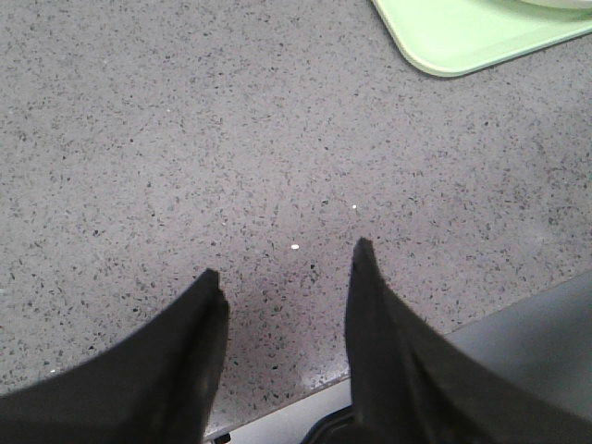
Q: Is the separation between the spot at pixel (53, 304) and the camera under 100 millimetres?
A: No
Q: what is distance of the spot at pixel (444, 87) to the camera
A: ~320 millimetres
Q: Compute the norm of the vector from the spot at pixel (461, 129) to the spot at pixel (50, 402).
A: ~296 millimetres
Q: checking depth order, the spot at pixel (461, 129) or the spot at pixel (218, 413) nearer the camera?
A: The spot at pixel (218, 413)
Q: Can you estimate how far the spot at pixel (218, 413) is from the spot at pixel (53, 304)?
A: ~108 millimetres
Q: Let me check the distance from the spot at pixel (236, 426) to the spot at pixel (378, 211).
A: ~146 millimetres
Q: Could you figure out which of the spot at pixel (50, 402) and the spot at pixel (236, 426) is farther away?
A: The spot at pixel (236, 426)
